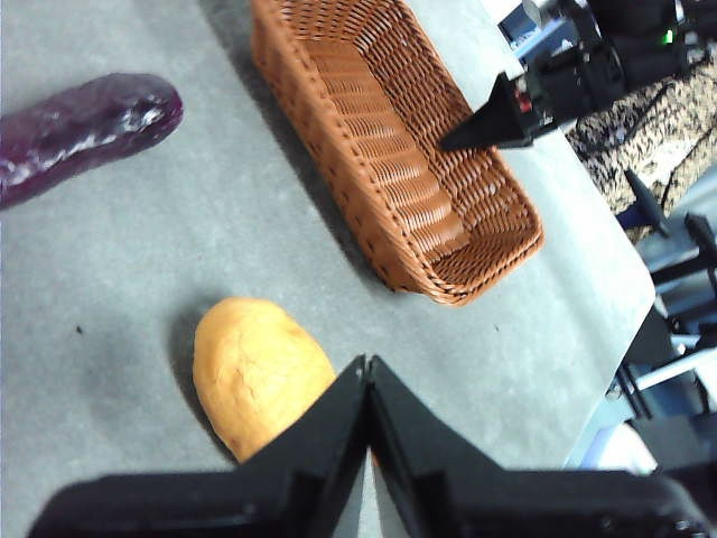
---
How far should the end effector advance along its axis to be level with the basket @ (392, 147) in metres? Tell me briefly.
The basket @ (392, 147) is 0.361 meters ahead.

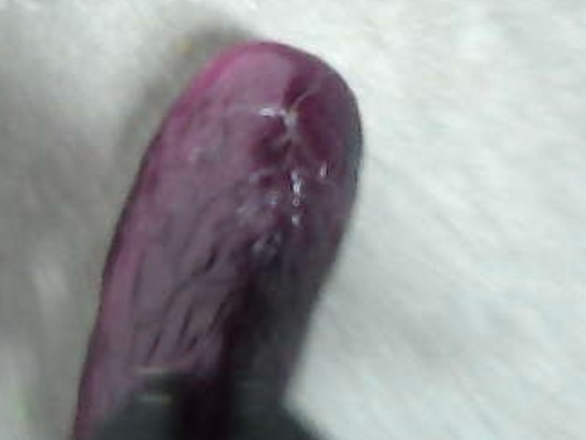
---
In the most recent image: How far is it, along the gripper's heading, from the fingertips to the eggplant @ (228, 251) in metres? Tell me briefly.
Around 0.013 meters to go.

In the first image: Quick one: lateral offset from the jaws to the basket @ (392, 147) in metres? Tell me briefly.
I'd say 0.024 meters to the right.

